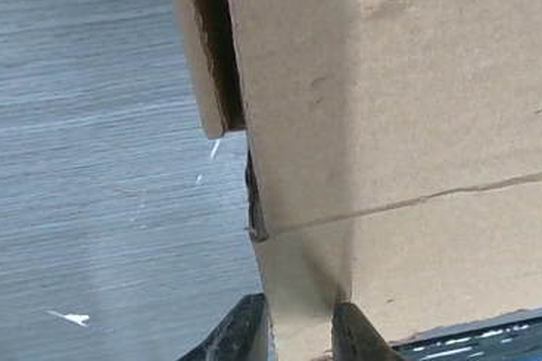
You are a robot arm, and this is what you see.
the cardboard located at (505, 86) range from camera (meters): 0.121
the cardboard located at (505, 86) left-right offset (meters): 0.045 to the right
